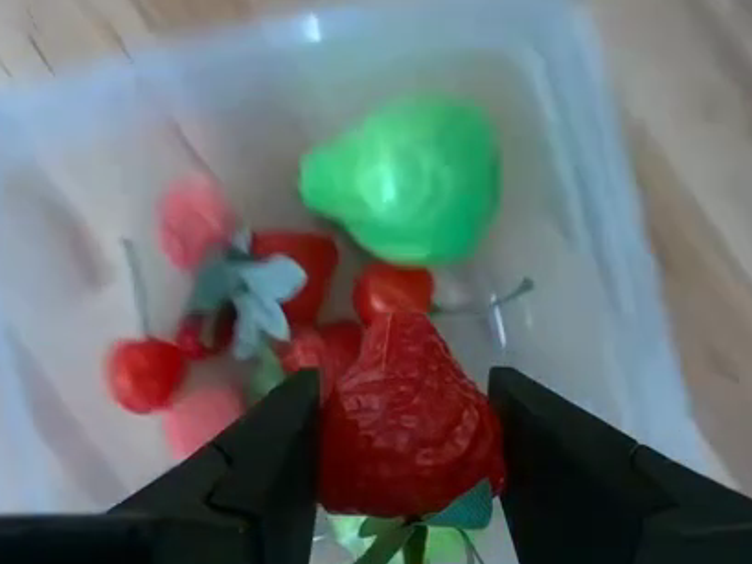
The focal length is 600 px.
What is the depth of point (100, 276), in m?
0.21
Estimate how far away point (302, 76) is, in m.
0.21
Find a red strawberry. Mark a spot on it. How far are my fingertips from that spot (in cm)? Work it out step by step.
Where the fingertips would meet: pixel (416, 400), depth ≈ 11.0 cm
Red strawberry: pixel (412, 447), depth ≈ 8.6 cm
Forward = object depth - fingertip depth = 8.6 - 11.0 = -2.4 cm
Right of the fingertips ≈ -0.3 cm
Down from the fingertips ≈ 0.3 cm
Total distance = sqrt(forward^2 + right^2 + down^2) = sqrt((-2.4)^2 + (-0.3)^2 + 0.3^2) = 2.4 cm
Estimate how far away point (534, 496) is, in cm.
8.3
